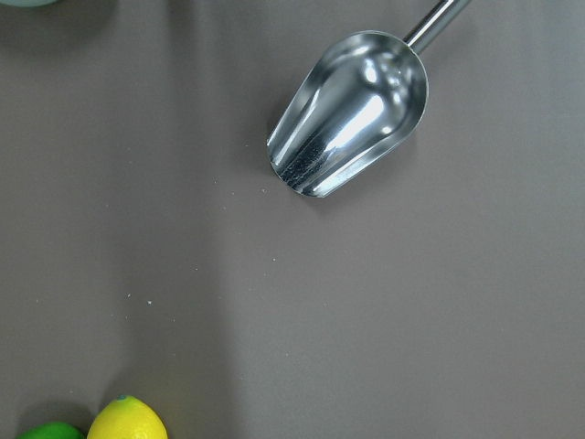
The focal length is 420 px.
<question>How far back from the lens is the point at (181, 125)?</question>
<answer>Close to 0.38 metres.</answer>
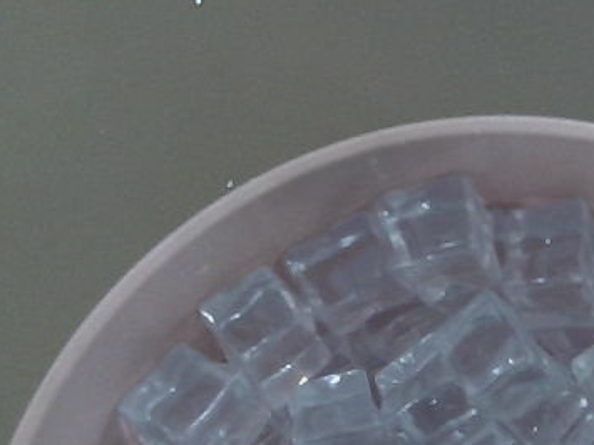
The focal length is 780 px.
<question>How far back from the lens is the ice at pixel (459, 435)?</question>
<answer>Close to 0.19 metres.</answer>
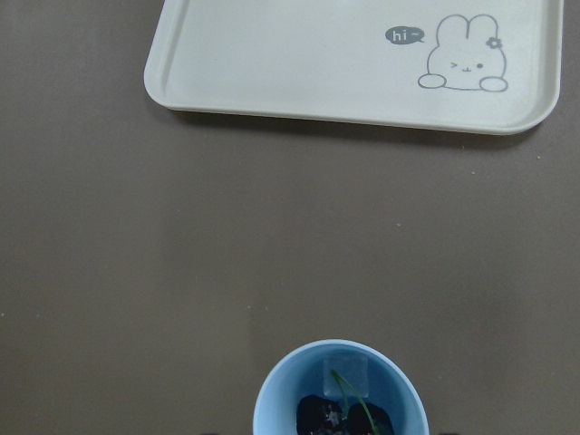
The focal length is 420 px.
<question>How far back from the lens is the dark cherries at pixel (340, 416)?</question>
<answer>Close to 0.23 metres.</answer>
